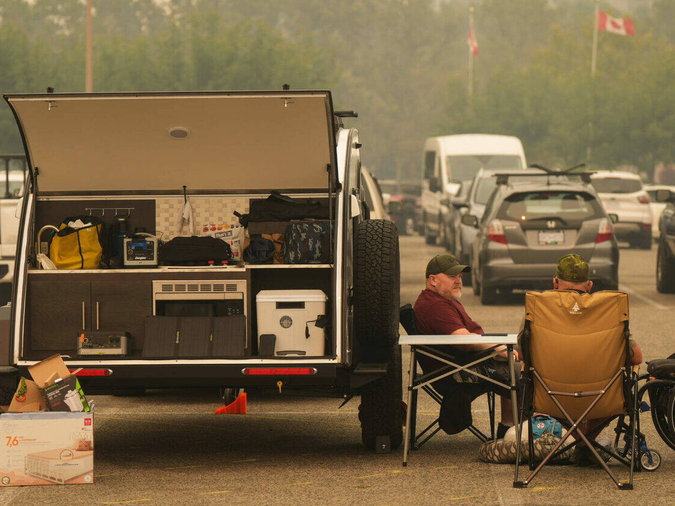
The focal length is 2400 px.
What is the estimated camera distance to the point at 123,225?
50.8ft

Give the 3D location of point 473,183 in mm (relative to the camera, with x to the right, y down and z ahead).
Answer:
(2386, -1230, 42169)

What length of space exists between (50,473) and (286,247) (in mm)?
2516

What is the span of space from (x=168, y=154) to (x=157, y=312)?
1.08 m

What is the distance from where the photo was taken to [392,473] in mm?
13494

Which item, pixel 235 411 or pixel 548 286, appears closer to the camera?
pixel 235 411

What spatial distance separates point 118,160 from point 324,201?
135cm

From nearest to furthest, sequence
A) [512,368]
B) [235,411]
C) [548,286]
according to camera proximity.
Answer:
1. [512,368]
2. [235,411]
3. [548,286]

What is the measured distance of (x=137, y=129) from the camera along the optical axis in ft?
48.7

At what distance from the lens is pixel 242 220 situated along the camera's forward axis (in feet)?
50.4

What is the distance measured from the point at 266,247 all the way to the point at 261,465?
153 cm

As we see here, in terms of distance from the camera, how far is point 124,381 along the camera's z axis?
13871mm

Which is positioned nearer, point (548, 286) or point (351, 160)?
point (351, 160)

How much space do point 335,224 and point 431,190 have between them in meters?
40.4

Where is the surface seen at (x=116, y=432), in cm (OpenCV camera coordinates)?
(-148, 120, 1605)

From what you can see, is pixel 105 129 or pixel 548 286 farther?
pixel 548 286

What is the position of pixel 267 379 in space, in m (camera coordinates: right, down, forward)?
(-0.40, 0.72, 13.73)

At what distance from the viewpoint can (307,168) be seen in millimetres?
15178

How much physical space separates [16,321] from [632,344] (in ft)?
12.0

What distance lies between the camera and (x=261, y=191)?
15.6 meters

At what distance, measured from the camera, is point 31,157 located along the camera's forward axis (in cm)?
1506

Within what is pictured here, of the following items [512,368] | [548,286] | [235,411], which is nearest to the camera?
[512,368]

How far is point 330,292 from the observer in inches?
574
